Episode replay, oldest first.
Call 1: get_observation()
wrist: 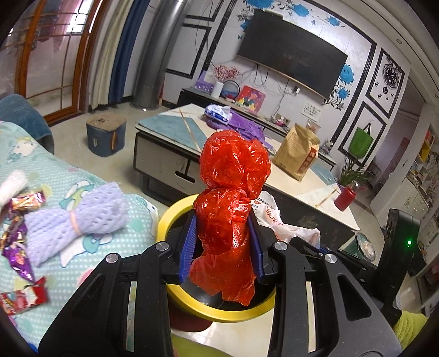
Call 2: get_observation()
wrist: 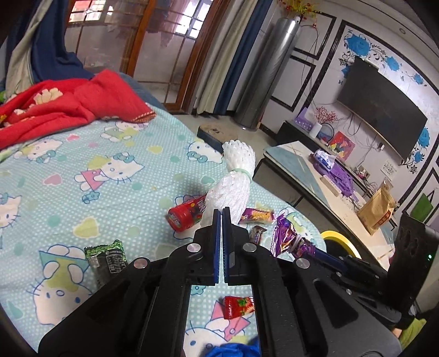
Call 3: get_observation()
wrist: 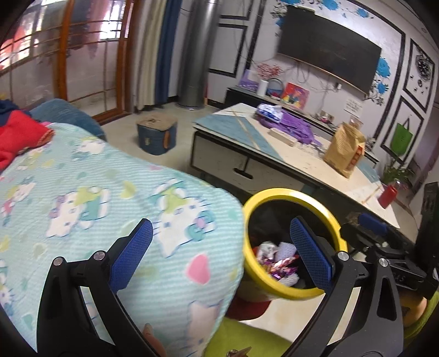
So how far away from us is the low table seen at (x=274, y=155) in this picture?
73.0 centimetres
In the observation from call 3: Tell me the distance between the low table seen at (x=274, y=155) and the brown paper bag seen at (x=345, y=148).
39.9 centimetres
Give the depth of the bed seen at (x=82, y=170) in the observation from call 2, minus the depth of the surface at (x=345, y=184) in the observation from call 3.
-45.5 centimetres
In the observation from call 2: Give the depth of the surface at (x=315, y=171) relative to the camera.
99.3 centimetres
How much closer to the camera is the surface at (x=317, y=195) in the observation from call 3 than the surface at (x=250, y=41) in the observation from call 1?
86.7 centimetres
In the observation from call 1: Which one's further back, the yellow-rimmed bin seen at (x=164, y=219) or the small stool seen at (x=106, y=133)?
the small stool
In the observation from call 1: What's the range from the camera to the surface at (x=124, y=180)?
98.1 centimetres
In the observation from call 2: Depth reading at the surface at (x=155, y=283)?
6.2 centimetres
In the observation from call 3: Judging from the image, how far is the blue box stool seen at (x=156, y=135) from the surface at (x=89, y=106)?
114.4 centimetres
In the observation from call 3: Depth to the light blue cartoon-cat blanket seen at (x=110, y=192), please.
23.1 centimetres
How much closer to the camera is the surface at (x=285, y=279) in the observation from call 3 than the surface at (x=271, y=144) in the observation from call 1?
73.5 centimetres
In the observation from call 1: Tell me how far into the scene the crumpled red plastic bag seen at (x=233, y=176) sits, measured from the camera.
11.2 centimetres
